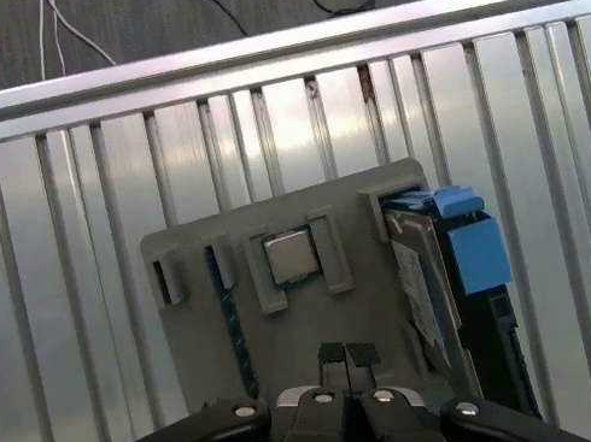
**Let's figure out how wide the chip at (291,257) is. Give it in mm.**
Around 31mm across.

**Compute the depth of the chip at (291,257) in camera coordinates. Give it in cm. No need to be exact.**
It's roughly 33cm from the lens.

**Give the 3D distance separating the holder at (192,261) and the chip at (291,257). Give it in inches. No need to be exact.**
approx 3in

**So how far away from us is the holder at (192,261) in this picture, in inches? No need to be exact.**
13in or so.

